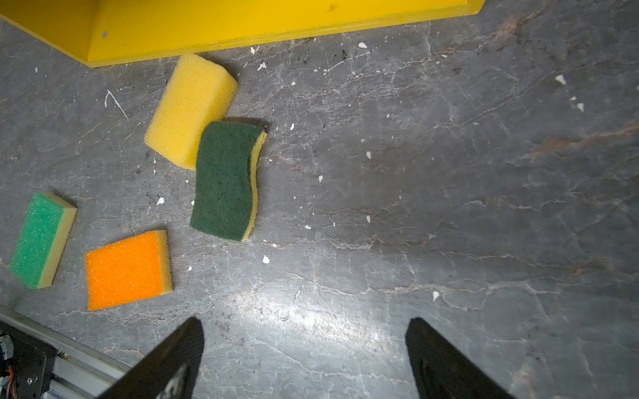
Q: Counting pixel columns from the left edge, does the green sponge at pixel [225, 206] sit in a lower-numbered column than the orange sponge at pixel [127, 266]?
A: No.
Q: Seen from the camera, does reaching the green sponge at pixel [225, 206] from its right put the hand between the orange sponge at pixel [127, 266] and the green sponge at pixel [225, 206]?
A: No.
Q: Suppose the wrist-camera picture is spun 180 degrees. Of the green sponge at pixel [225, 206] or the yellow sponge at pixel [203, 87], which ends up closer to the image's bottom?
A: The yellow sponge.
